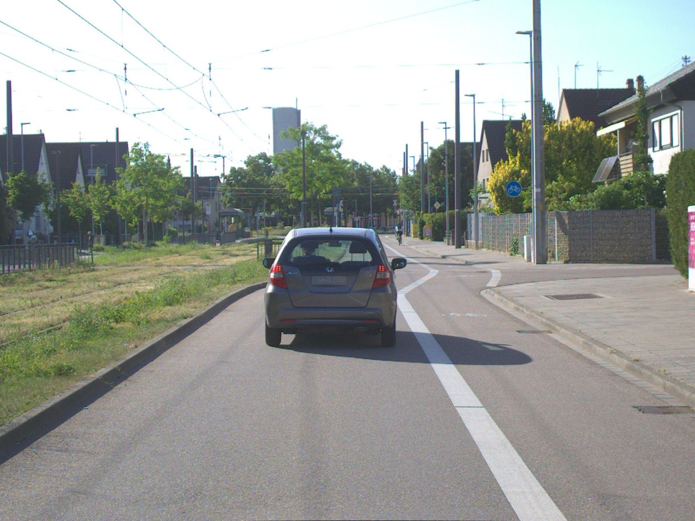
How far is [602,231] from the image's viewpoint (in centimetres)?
5249

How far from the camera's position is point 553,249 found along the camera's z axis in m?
54.3

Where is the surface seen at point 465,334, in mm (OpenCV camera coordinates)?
(1707, 1062, 21482)

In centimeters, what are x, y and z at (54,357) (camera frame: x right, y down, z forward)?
(-283, 93, 1443)

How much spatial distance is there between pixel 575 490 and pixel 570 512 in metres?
0.68

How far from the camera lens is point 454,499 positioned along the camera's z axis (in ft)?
29.2

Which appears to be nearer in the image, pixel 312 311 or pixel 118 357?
pixel 118 357

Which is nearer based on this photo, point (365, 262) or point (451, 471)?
point (451, 471)

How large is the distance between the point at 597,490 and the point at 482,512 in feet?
3.61

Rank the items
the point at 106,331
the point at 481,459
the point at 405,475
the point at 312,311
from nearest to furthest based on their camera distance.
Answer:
the point at 405,475 → the point at 481,459 → the point at 312,311 → the point at 106,331

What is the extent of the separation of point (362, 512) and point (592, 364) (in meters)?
9.28

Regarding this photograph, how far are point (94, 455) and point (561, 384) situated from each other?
604 centimetres

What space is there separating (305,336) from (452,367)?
8.14 ft

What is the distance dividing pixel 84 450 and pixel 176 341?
841 cm

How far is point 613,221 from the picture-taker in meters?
52.1

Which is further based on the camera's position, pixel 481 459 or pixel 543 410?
pixel 543 410

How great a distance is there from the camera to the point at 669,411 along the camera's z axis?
510 inches

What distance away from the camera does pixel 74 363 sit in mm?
13995

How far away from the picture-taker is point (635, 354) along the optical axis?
1710 centimetres

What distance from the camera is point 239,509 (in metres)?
8.39

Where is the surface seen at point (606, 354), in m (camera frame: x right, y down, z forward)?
(3.19, 1.15, 18.31)

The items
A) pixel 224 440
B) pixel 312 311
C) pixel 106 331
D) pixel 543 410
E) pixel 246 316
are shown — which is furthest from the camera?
pixel 246 316

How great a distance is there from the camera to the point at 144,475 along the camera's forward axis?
9.48 metres
